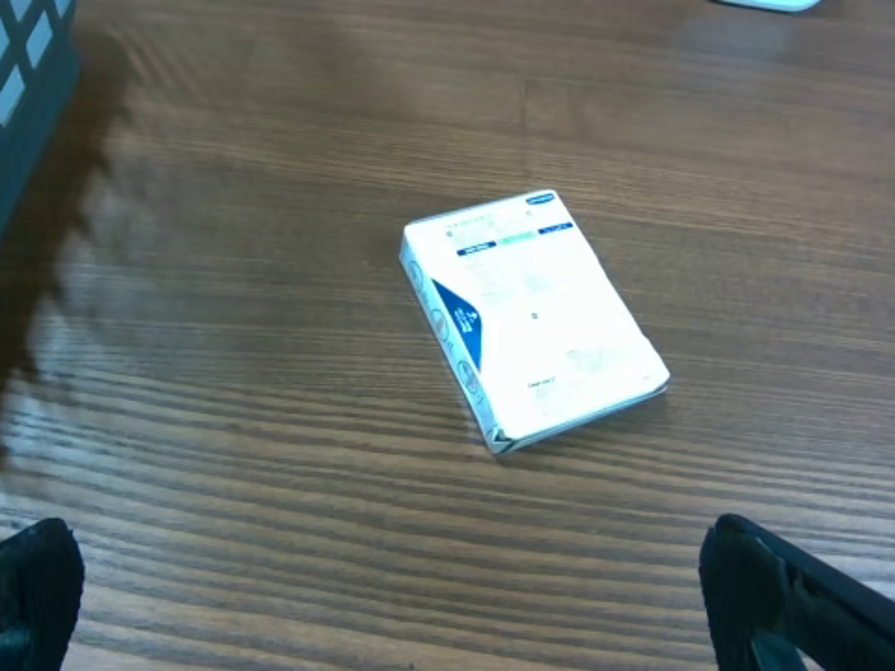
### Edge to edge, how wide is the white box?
0.080 m

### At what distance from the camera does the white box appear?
0.249 m

